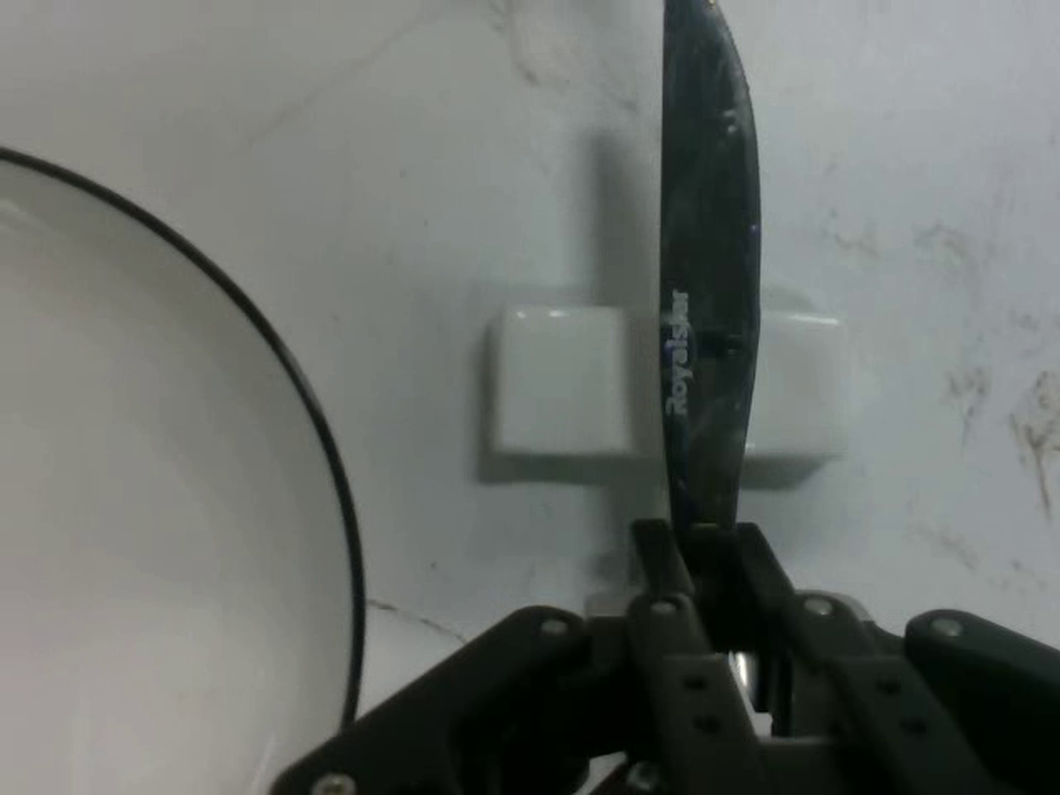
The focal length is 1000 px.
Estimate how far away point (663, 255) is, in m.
0.179
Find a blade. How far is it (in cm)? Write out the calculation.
Position in the image: (708, 239)
Edges: (662, 267), (758, 269)
Span in pixels = sqrt((758 - 662)^2 + (269 - 267)^2) = 96 px
Physical span ≈ 1.7 cm
Distance from the camera = focal length * physical span / span in pixels = 1000 * 1.7 / 96 = 17.7 cm
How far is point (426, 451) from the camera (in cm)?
21.3
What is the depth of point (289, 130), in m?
0.216
